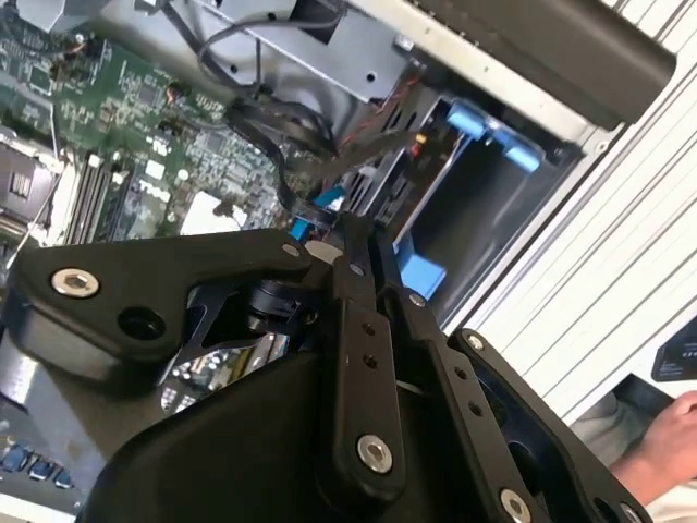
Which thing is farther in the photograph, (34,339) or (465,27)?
(465,27)

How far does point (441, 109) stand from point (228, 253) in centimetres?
13.8

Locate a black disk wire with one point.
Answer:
(271, 143)

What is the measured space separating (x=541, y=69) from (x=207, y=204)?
271 mm

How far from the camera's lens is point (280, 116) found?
32.3 cm

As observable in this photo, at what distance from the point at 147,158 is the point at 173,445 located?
33.4 centimetres

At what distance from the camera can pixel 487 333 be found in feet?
1.417

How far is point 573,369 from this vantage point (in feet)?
1.474

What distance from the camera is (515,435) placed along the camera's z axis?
4.08 inches

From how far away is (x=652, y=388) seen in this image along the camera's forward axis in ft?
1.992

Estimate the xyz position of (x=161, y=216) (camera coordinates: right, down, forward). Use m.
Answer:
(-0.159, -0.037, 0.368)

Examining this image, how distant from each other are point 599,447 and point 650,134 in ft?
2.195

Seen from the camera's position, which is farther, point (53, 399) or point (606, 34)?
point (606, 34)

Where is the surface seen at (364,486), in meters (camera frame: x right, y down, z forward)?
(0.002, 0.032, 0.061)

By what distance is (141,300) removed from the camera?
0.245ft

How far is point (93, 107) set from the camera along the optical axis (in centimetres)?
33.1

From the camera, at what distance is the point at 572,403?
47.3 centimetres

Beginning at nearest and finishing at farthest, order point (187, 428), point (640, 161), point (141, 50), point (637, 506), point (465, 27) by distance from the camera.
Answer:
1. point (187, 428)
2. point (637, 506)
3. point (465, 27)
4. point (141, 50)
5. point (640, 161)
